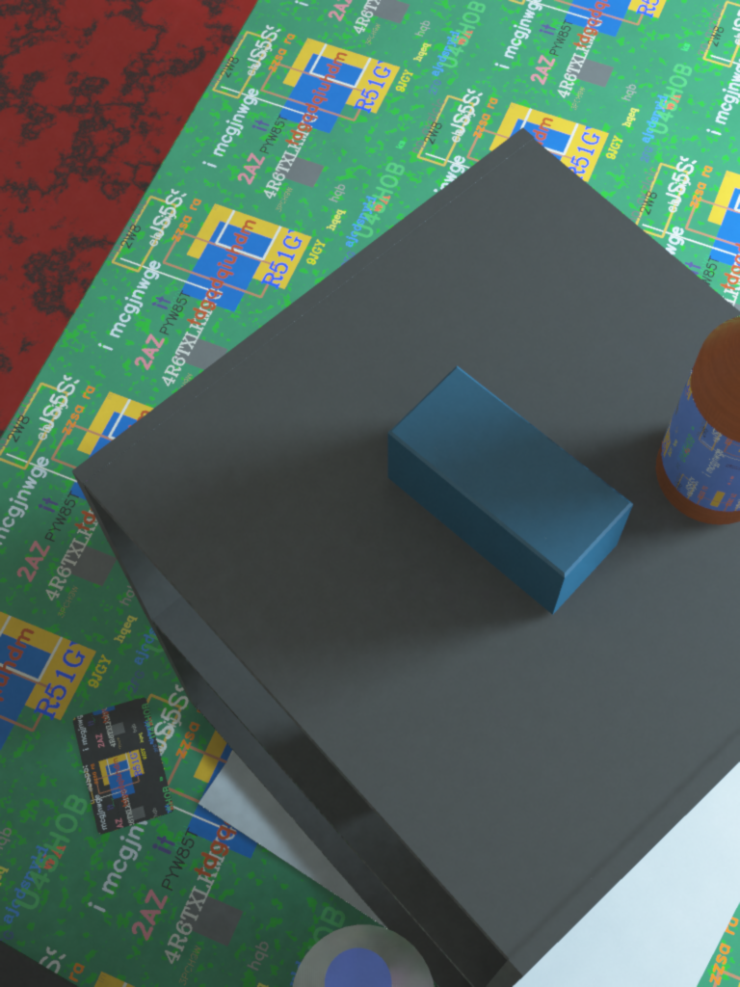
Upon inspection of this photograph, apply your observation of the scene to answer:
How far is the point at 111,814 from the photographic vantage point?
93.4 cm

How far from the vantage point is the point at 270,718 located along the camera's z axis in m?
0.757

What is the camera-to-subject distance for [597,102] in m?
1.181

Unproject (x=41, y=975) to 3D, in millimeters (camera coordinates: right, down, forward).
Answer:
(-214, 315, 883)

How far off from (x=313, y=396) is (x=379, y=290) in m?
0.065

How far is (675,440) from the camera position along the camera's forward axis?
56.6 cm

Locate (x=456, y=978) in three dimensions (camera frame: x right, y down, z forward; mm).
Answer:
(56, 315, 878)

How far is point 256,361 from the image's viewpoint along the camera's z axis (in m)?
0.632

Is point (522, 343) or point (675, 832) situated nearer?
point (522, 343)

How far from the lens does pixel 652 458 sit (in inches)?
23.97

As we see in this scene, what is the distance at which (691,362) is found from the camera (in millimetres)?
629

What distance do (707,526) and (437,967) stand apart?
0.424 meters

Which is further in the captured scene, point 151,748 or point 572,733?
point 151,748

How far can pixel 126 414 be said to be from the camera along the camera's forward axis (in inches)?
41.82

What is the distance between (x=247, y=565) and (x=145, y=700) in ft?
1.339

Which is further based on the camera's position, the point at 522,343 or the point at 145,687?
the point at 145,687

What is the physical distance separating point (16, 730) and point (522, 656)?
0.510 metres
